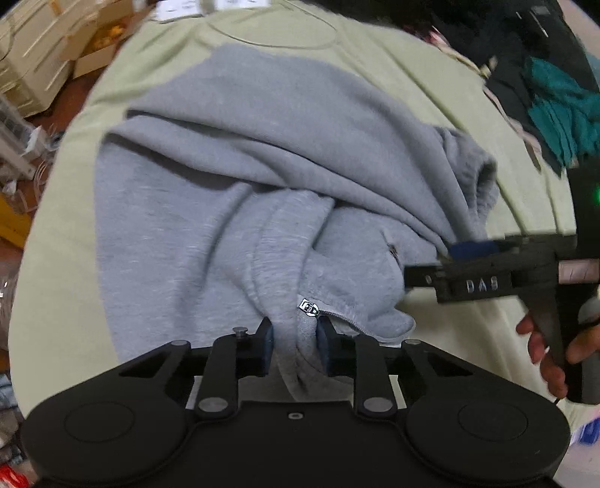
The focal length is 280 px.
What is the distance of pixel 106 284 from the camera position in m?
0.21

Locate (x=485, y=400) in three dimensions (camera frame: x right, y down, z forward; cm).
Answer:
(4.9, 3.6, 5.3)

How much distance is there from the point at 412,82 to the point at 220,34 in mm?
334

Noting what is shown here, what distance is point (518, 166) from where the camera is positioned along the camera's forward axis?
1.222 feet

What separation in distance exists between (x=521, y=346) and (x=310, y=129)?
0.39 m

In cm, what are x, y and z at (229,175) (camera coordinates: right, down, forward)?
(-5.7, -7.2, 22.5)

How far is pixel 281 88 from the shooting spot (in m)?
0.22

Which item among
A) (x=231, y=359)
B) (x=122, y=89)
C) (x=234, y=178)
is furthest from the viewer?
(x=122, y=89)

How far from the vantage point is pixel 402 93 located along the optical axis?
357 mm

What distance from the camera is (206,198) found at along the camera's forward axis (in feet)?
0.78

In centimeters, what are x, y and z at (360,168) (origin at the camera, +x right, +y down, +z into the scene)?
(5.3, -7.7, 22.1)

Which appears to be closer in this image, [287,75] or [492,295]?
[492,295]

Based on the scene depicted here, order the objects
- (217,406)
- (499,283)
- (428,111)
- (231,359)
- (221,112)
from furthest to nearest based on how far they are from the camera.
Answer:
(428,111)
(221,112)
(499,283)
(231,359)
(217,406)

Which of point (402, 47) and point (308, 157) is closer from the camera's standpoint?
point (308, 157)

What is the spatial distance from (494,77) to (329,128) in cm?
54.5

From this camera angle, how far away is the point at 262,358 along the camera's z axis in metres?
0.10

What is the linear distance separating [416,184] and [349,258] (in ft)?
0.33

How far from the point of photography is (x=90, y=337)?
235 millimetres

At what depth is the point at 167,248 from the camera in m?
0.22

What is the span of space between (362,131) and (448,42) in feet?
1.72

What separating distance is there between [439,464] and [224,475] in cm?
4.1

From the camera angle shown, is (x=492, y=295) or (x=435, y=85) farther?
(x=435, y=85)

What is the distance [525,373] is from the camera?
28.4 cm
